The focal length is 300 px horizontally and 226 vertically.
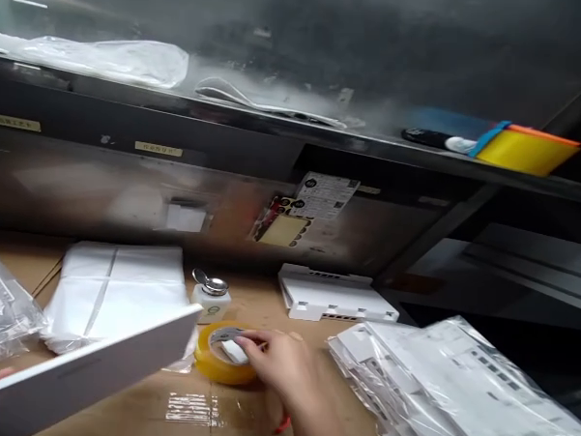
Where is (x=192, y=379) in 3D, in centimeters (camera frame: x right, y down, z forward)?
(-12.7, 29.2, 35.5)

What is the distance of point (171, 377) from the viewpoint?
34.5 centimetres

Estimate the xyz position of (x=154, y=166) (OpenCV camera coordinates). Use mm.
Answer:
(-340, -179, 754)

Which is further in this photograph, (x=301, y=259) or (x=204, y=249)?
(x=301, y=259)

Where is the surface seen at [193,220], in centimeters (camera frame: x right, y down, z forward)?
(-18.2, 0.1, 56.7)

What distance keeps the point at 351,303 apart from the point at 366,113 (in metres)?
0.438

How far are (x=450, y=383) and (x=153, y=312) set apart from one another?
0.422 m

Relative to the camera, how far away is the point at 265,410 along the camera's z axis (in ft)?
1.157

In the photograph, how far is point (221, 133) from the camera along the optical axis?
74.3cm

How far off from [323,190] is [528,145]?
0.255m

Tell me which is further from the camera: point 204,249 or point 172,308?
point 204,249

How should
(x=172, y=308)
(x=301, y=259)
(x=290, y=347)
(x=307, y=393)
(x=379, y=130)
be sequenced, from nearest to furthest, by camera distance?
(x=307, y=393) < (x=290, y=347) < (x=172, y=308) < (x=379, y=130) < (x=301, y=259)

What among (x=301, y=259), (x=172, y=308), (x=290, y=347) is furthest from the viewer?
(x=301, y=259)

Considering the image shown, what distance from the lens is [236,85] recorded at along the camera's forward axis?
493 millimetres

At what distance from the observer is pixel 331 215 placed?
2.129 ft

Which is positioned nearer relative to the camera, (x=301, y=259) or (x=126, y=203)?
(x=126, y=203)

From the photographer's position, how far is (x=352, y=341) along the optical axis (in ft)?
1.551

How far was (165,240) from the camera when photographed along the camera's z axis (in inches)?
24.02

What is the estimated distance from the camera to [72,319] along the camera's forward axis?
33.2 centimetres

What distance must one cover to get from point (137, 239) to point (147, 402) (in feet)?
1.328

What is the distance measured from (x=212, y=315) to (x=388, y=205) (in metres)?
0.444

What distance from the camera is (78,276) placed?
422 mm

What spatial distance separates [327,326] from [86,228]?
55.8cm
